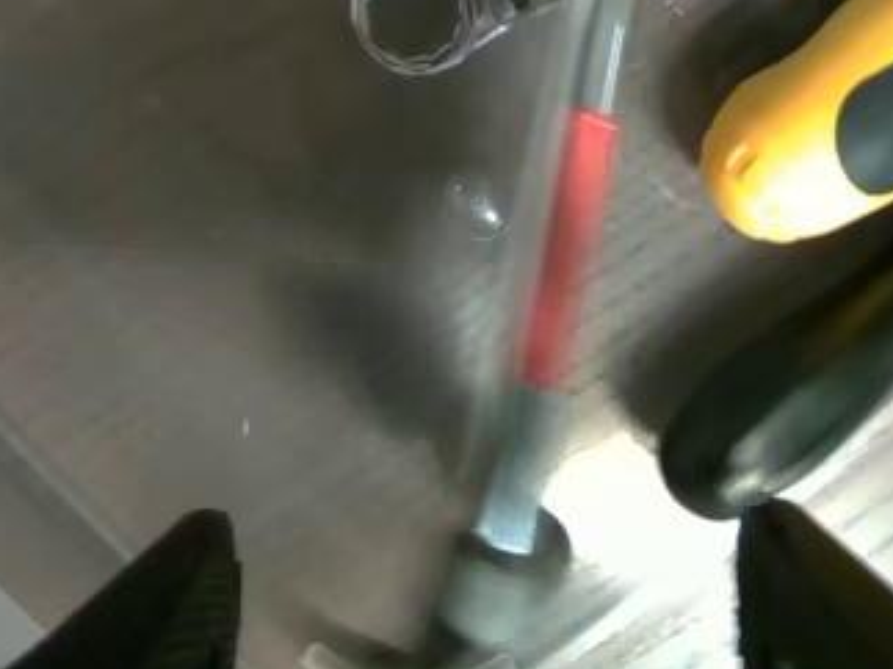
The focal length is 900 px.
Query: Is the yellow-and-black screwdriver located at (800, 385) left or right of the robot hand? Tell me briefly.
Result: Right, as far as I can tell.
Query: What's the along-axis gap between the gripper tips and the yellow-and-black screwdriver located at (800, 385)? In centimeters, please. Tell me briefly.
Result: It's 5 centimeters.
